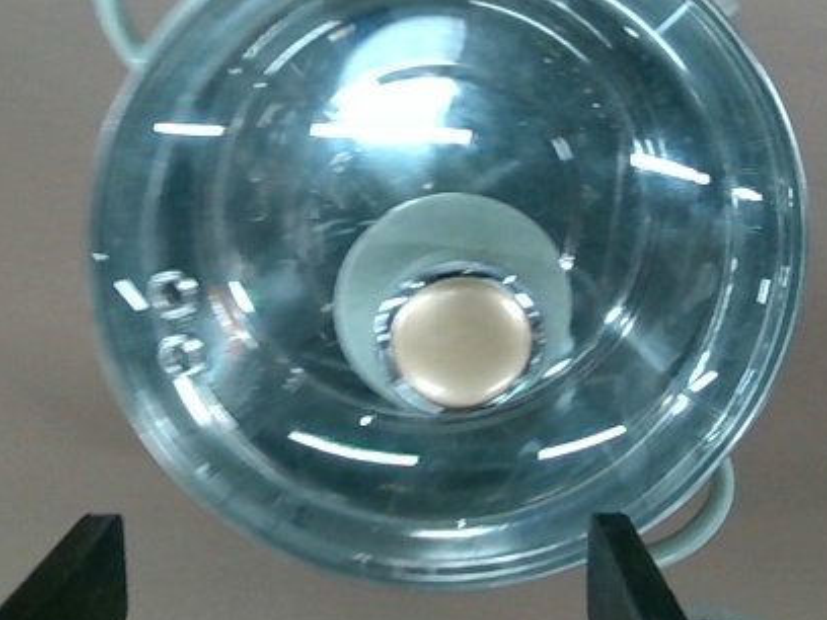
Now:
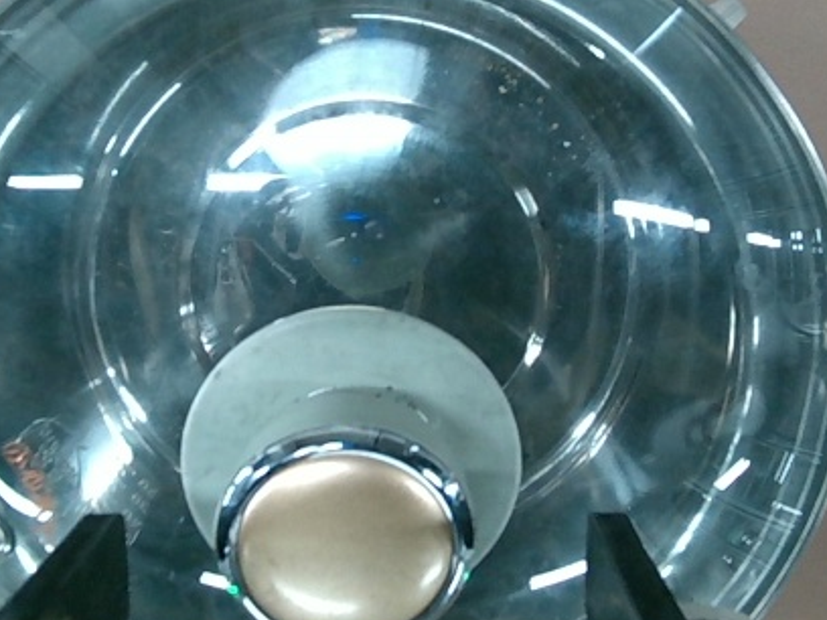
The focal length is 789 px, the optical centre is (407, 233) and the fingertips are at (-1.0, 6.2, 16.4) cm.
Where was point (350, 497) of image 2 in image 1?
[466, 310]
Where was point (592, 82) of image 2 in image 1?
[619, 55]
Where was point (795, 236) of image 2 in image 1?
[772, 192]
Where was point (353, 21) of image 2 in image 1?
[434, 3]
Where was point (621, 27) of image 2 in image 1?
[646, 11]
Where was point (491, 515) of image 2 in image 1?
[547, 345]
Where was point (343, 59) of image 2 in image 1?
[426, 33]
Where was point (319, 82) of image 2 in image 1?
[407, 49]
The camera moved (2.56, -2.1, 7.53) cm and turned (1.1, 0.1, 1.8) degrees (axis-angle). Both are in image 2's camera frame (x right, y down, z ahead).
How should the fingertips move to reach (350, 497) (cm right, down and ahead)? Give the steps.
Same point in image 1: (466, 310)
Lens distortion: small
Without the rotation = (466, 310) rotated by (-1.1, -0.1, -1.8) degrees = (467, 323)
Disparity in y = 323 - 497 = -174 px
Pixels from centre = 323 - 233 = 90 px
Depth = (focal length × move down - pixels from centre × move ahead) / disparity = (789 × (-2.1) - 90 × 7.53) / (-174) = (-1656.9 - 677.7) / (-174) = -2334.6 / (-174) = 13.4 cm
Right of the camera = (x - centre x) × depth / focal length = (350 - 407) × 13.4 / 789 = -1.0 cm
Down from the camera = (y - centre y) × depth / focal length = (497 - 233) × 13.4 / 789 = 4.5 cm
Offset = (right, down, depth) - fingertips = (-1.0, 4.5, 13.4) - (-1.0, 6.2, 16.4) = (0.0, -1.7, -3.0) cm
If I closed now, would that point be between the fingertips? no
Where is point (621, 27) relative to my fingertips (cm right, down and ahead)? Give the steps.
Same point in image 1: (646, 11)
Lens distortion: small, but the point shifts too little to triangulate reliably
Depth ≈ 17.8 cm
Right of the camera = (x - centre x) × depth / focal length = (621 - 407) × 17.8 / 789 = 4.8 cm
Down from the camera = (y - centre y) × depth / focal length = (27 - 233) × 17.8 / 789 = -4.6 cm
Offset = (right, down, depth) - fingertips = (4.8, -4.6, 17.8) - (-1.0, 6.2, 16.4) = (5.8, -10.8, 1.4) cm
If I closed now, would that point be between the fingertips? no
